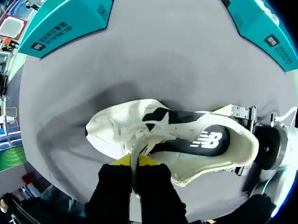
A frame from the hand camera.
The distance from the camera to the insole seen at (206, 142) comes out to 0.162 metres.
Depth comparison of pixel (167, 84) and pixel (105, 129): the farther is pixel (167, 84).
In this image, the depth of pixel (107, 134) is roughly 0.170 metres.
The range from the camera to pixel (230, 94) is 0.190 metres.
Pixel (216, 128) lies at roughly 0.159 metres from the camera.
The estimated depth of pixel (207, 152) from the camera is 0.161 metres.
